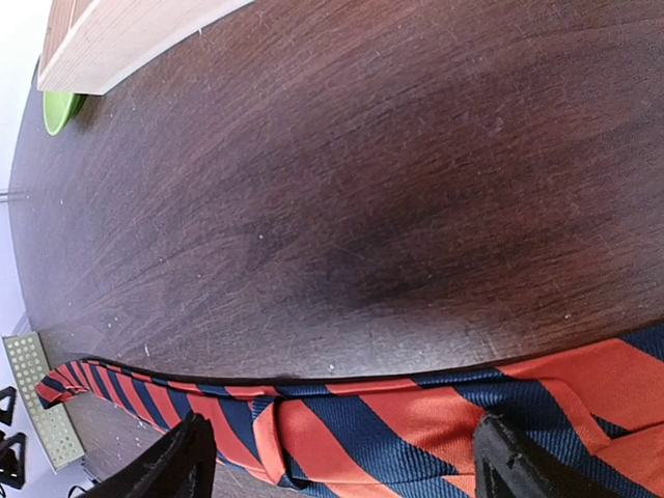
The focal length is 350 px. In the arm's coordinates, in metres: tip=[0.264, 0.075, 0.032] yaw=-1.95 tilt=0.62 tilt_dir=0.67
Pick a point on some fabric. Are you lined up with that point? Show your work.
Fabric: pixel (395, 436)
Where the gripper would land if lowered vertically: (376, 402)
Offset right in the image: about 0.008 m
Offset up in the image: about -0.010 m
Image right, in the arm's axes = (cos(yaw), sin(yaw)) = (cos(-1.95), sin(-1.95)) = (-0.370, -0.929)
Image up, in the arm's axes = (-sin(yaw), cos(yaw)) = (0.929, -0.370)
Move = offset right * image right + offset up * image up = 0.008 * (-0.370, -0.929) + (-0.010) * (0.929, -0.370) = (-0.012, -0.004) m
New position = tip + move = (0.264, 0.075) + (-0.012, -0.004) = (0.252, 0.071) m
Length of the move = sqrt((-0.012)^2 + (-0.004)^2) = 0.013 m
Lined up (within 0.02 m)? 0.013 < 0.02, so yes
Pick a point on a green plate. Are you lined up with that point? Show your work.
Green plate: pixel (60, 106)
Where the gripper would land if lowered vertically: (376, 402)
Offset right in the image: about -0.322 m
Offset up in the image: about 0.176 m
Image right, in the arm's axes = (cos(yaw), sin(yaw)) = (cos(-1.95), sin(-1.95)) = (-0.370, -0.929)
Image up, in the arm's axes = (-sin(yaw), cos(yaw)) = (0.929, -0.370)
Move = offset right * image right + offset up * image up = -0.322 * (-0.370, -0.929) + 0.176 * (0.929, -0.370) = (0.283, 0.234) m
New position = tip + move = (0.264, 0.075) + (0.283, 0.234) = (0.547, 0.309) m
Length of the move = sqrt(0.283^2 + 0.234^2) = 0.367 m
Lined up (within 0.02 m)? 0.367 >= 0.02, so no
